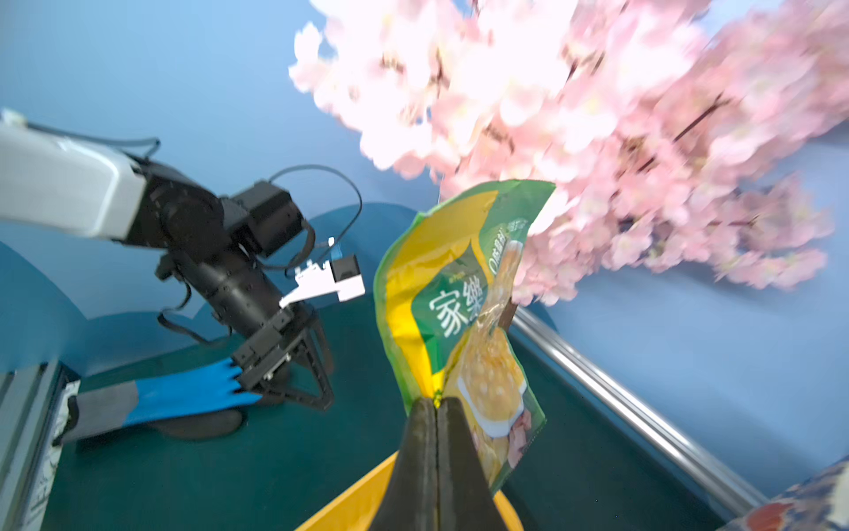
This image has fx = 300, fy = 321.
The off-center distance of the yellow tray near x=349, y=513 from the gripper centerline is 8.4 centimeters left.
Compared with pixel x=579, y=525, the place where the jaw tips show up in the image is higher.
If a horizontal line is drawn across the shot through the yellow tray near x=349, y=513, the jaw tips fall above it.
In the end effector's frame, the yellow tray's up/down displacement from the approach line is 29.7 centimeters down.
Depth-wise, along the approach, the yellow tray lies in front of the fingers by 11.1 centimeters.
